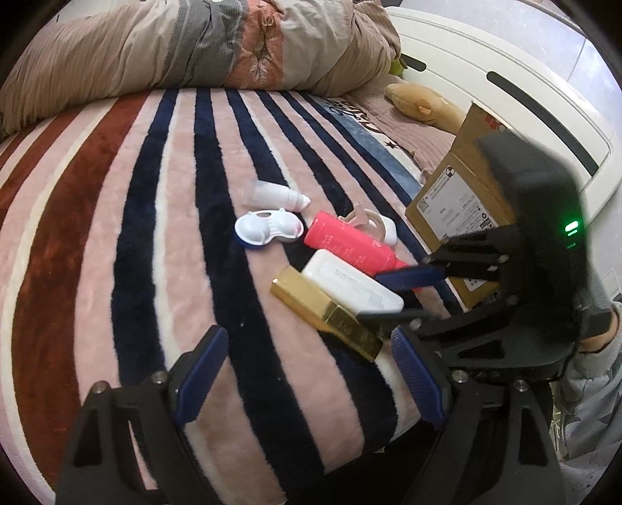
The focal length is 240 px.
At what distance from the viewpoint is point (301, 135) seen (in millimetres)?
348

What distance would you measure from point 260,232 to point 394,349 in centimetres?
12.5

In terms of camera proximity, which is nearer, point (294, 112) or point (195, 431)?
point (195, 431)

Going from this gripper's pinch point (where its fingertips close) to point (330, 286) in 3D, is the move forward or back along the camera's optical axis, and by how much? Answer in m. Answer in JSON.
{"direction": "forward", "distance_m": 0.043}

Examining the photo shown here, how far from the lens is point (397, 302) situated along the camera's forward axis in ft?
0.582

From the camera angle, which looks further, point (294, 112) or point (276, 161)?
point (294, 112)

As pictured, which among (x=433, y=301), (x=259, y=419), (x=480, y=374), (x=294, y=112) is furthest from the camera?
(x=294, y=112)

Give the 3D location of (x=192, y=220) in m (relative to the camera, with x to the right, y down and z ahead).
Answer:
(-0.098, -0.035, 0.177)

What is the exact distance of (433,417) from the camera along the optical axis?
0.062 metres

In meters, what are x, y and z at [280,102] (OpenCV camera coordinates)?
(-0.066, -0.353, 0.435)

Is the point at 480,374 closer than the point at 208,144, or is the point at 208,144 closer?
the point at 480,374

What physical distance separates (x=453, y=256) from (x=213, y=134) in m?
0.313

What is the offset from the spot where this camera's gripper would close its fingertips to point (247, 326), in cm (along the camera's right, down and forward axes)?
(-4.0, 0.6, 1.5)

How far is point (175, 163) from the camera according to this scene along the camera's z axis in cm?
21.2

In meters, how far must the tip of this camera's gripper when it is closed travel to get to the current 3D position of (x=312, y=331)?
0.033

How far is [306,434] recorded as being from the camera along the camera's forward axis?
117mm

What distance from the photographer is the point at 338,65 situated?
0.447 metres

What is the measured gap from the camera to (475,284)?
22.0 centimetres

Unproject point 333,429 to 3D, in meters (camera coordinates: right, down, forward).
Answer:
(0.015, 0.105, 0.124)

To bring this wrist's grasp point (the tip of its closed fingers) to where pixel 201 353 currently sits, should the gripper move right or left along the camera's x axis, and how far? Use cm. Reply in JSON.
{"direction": "left", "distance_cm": 4.4}

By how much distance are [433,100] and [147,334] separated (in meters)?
0.672

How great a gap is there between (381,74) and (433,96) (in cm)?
17.5

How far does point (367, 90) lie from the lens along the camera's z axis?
22.39 inches

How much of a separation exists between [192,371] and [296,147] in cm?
31.3

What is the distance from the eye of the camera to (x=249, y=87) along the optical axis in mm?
434

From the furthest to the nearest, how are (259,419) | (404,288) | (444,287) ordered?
(444,287), (404,288), (259,419)

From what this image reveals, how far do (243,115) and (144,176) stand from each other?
0.755ft
